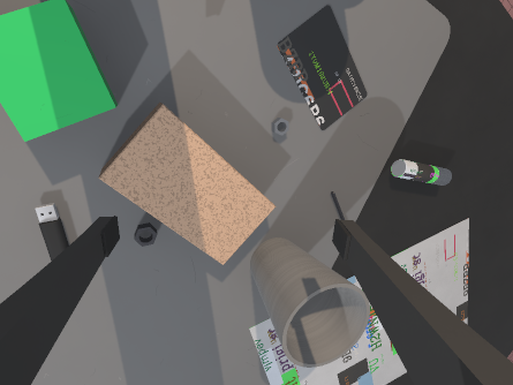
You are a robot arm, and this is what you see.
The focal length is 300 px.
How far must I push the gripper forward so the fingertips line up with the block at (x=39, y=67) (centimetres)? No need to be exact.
5 centimetres from the fingertips.
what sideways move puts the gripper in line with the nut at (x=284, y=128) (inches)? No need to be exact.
Something like 2 inches right.
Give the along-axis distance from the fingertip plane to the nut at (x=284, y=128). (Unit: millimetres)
122 millimetres ahead.
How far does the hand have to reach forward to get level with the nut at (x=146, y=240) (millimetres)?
82 millimetres more.
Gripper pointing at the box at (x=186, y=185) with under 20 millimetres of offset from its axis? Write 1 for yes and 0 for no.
0
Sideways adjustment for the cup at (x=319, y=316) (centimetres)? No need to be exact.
My estimate is 8 centimetres right.
